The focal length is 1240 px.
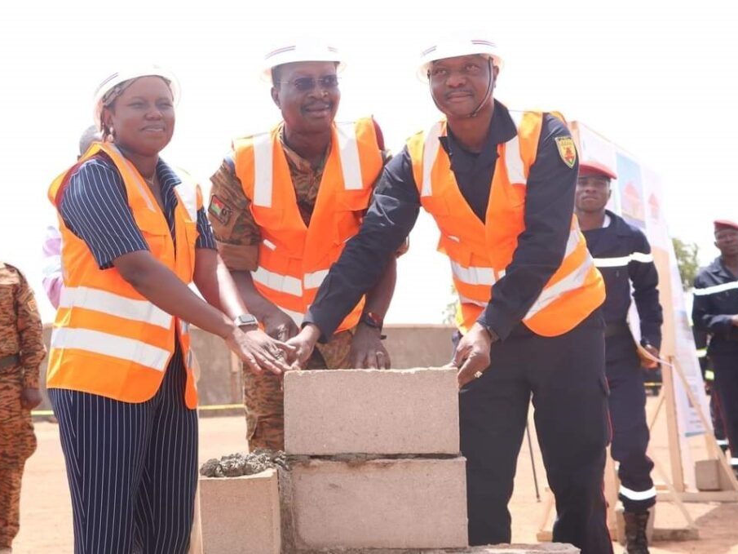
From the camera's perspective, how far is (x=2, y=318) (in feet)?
25.8

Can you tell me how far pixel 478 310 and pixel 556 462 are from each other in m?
0.66

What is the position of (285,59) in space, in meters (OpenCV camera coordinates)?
(-0.34, -0.87, 4.99)

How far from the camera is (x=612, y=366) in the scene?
25.0ft

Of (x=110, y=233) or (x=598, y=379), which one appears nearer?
(x=110, y=233)

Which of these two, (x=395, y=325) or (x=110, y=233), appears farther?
(x=395, y=325)

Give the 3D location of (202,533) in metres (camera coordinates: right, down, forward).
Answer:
(-0.52, 0.80, 3.87)

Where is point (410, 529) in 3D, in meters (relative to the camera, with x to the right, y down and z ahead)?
(0.14, 0.83, 4.09)

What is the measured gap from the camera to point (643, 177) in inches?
402

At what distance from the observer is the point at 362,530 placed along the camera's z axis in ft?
13.5

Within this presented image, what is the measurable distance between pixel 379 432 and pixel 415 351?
20.9m

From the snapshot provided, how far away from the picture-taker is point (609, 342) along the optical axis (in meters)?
7.65

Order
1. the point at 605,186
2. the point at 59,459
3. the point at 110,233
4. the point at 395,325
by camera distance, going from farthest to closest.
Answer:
the point at 395,325 → the point at 59,459 → the point at 605,186 → the point at 110,233

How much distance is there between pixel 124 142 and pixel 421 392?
1331mm

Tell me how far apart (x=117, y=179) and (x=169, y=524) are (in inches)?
46.8

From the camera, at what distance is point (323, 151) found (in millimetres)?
5248

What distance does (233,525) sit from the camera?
3849 mm

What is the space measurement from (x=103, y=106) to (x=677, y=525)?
593 cm

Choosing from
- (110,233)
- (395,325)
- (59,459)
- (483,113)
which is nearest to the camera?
(110,233)

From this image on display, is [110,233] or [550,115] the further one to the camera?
[550,115]

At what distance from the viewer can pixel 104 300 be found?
13.3 feet

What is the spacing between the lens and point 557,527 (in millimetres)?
4860

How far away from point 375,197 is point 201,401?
19.1 m
